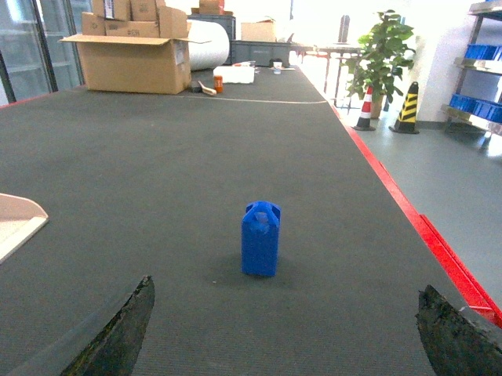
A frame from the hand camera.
Compute the x-y correction (tool frame, no approach) needed to point the gripper at the red strip at (478,299).
A. right by 21.6 cm, up by 18.7 cm
B. left by 21.6 cm, up by 18.7 cm
C. left by 21.6 cm, down by 18.7 cm
D. right by 21.6 cm, down by 18.7 cm
-> D
Please estimate how far the red strip at (478,299) lies ahead of the gripper tips along its pointing axis.
A. 9.3 cm
B. 25.2 cm
C. 15.3 cm
D. 41.5 cm
-> C
